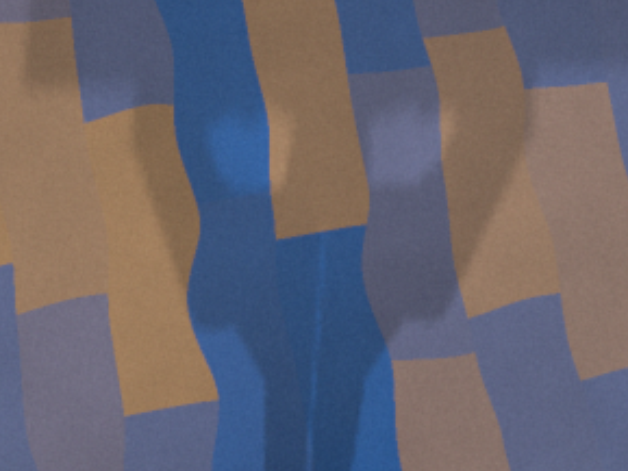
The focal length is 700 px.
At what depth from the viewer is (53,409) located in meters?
0.14

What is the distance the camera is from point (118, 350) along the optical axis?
14.2cm

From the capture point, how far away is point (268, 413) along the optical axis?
5.40 inches

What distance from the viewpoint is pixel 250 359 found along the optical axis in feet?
0.46

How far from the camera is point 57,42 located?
155mm

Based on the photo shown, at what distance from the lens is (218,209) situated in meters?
0.14

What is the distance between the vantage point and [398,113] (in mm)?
144

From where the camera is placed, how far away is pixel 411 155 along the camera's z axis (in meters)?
0.14
